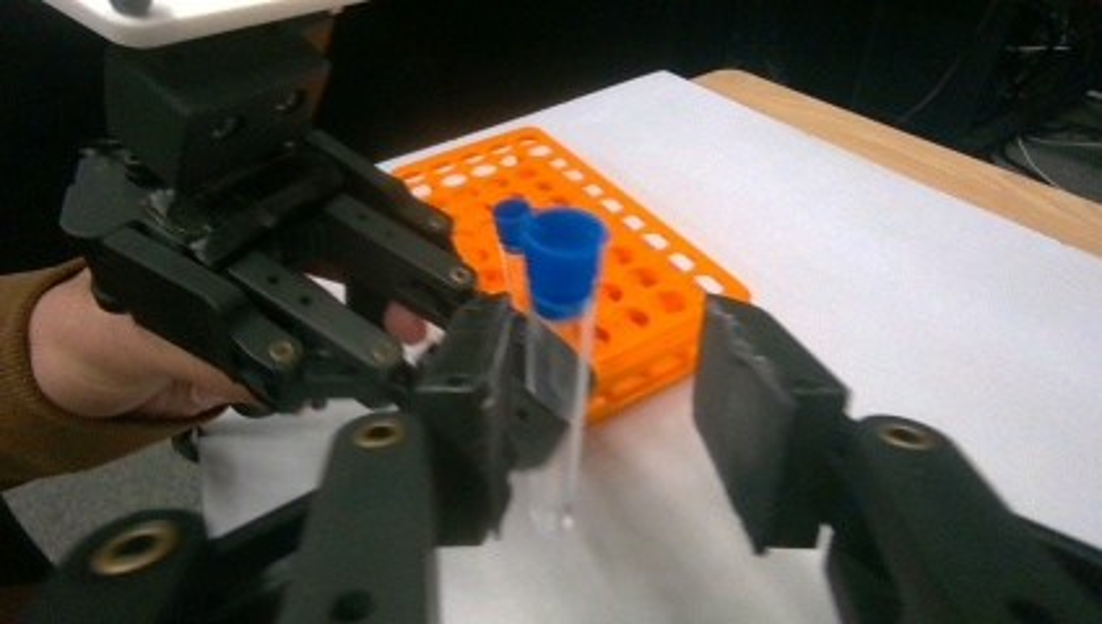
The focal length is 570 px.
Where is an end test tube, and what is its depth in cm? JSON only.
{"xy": [565, 235], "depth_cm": 11.4}
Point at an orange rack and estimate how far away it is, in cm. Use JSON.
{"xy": [658, 276], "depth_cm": 29.2}
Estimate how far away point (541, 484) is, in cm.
15.3
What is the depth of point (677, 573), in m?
0.227
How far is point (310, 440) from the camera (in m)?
0.295
